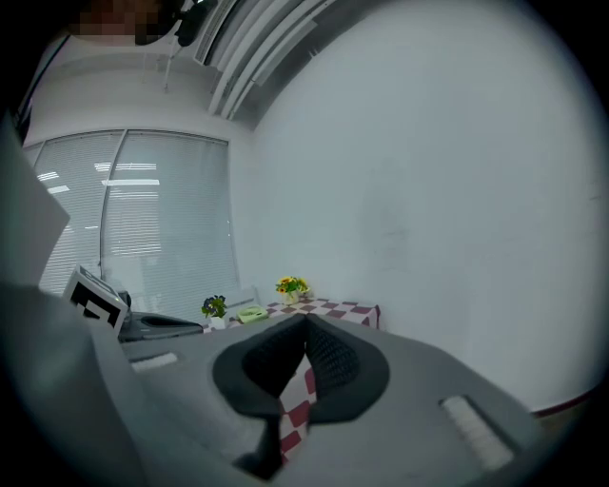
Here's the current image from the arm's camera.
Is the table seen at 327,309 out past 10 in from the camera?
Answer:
yep
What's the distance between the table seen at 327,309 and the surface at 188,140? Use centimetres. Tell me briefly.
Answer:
The 3D distance between the table seen at 327,309 and the surface at 188,140 comes to 182.6 cm.
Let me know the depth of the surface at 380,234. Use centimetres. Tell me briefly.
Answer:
The z-distance from the camera to the surface at 380,234 is 56.0 cm.
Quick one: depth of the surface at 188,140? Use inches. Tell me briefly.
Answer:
The distance from the camera to the surface at 188,140 is 38.1 in.
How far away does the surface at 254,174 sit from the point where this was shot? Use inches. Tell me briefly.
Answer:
From where the picture was taken, the surface at 254,174 is about 53.5 in away.
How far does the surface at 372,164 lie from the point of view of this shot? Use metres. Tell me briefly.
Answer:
The distance from the camera to the surface at 372,164 is 0.552 m.
